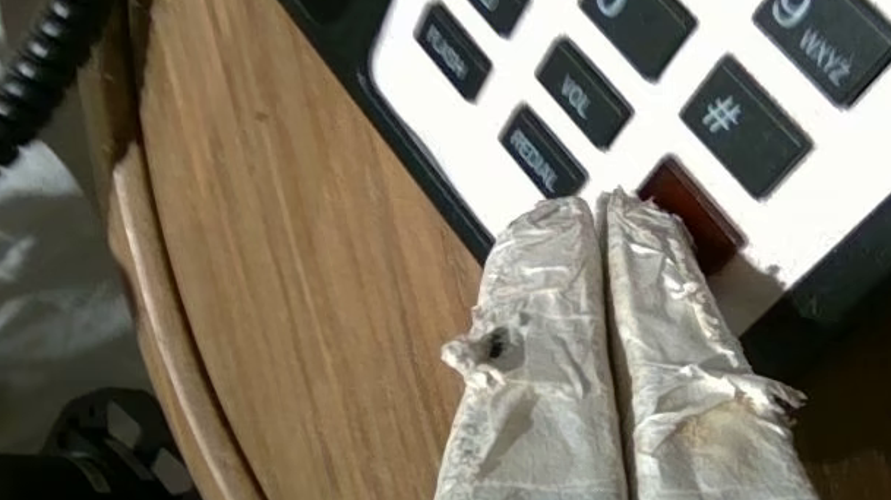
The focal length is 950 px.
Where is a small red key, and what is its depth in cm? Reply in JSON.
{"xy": [695, 211], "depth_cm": 11.9}
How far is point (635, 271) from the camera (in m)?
0.105
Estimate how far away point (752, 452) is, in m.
0.084
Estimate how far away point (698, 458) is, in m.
0.084
